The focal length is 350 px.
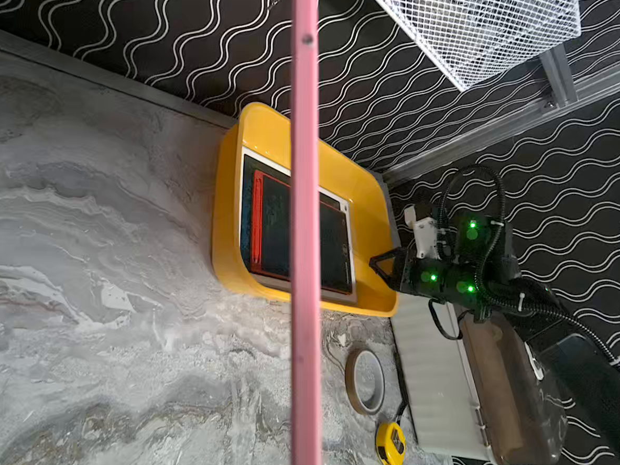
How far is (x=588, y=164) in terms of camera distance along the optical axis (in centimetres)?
66.2

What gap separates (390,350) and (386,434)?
13.1cm

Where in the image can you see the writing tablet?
(279, 229)

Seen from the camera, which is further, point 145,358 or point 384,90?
point 384,90

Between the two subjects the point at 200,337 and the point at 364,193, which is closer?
the point at 200,337

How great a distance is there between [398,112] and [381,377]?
1.486 ft

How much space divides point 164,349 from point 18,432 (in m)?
0.117

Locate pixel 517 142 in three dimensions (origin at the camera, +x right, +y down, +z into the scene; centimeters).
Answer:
(44.1, -18.1, 73.8)

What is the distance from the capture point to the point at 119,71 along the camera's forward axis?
1.394 ft

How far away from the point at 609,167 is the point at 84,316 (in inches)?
33.05

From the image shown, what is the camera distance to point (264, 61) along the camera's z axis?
0.467 metres

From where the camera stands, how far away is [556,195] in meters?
0.691

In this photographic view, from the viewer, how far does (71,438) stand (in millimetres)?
294

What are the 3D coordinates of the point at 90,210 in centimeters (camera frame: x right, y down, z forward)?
(-20.2, -2.0, 32.2)

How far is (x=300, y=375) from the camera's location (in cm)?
6.9

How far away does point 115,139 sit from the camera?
344 mm

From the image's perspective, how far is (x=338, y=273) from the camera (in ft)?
1.911

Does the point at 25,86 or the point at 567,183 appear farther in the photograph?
the point at 567,183
